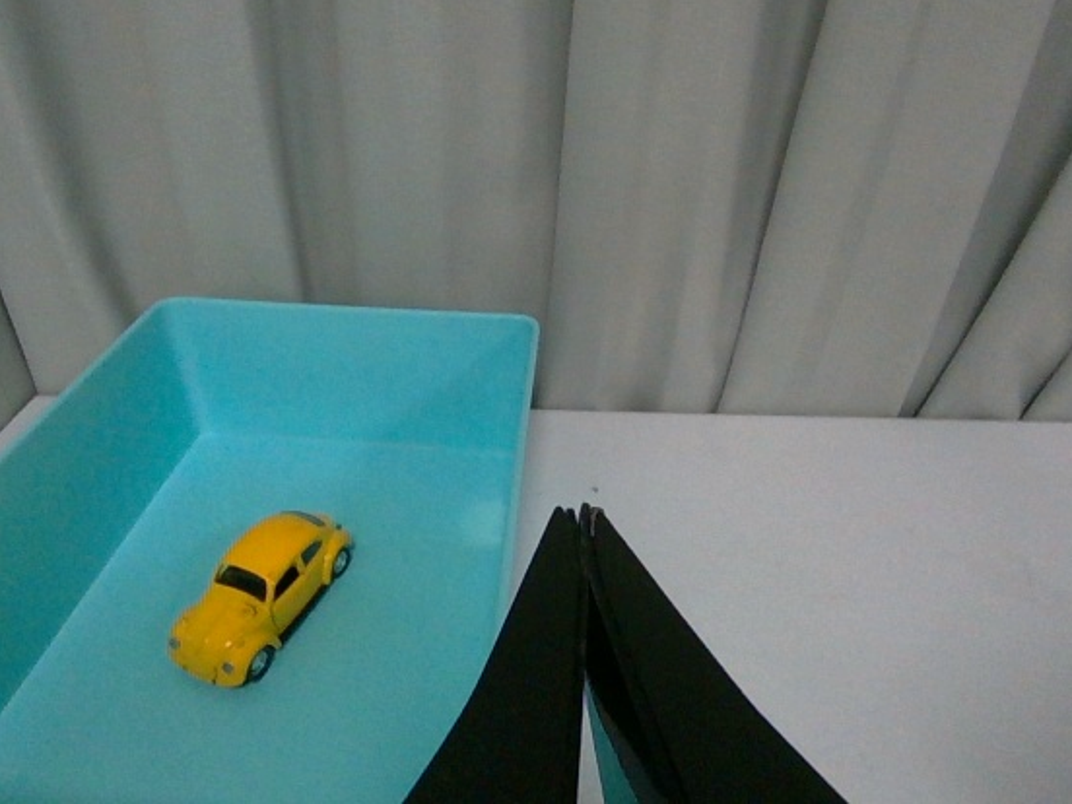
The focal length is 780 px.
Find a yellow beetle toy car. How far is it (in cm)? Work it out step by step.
Location: (228, 639)
Edge pixels: (196, 676), (321, 515)
Size in pixels = √((321 − 196)² + (676 − 515)²) = 204 px
Actual size ≈ 9.7 cm
Depth = focal length × actual size / size in pixels = 780 × 9.7 / 204 = 37.1 cm
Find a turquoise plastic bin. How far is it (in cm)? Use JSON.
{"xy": [30, 686], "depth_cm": 36.7}
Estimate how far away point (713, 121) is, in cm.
43.5
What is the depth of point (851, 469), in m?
0.511
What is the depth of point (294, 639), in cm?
38.7
